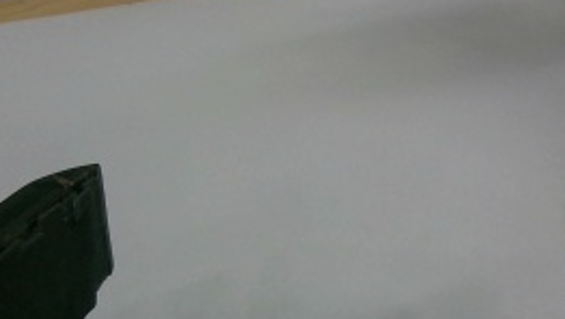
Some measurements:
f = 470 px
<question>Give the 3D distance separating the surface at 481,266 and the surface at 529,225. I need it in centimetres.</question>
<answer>3.6 centimetres</answer>
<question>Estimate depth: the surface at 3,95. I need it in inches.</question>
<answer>10.9 inches</answer>
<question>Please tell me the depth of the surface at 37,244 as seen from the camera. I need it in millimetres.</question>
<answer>69 millimetres</answer>
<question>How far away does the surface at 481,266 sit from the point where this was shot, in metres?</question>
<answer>0.190 metres</answer>
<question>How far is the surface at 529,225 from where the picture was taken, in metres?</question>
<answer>0.206 metres</answer>
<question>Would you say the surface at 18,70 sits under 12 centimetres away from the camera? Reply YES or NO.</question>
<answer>NO</answer>
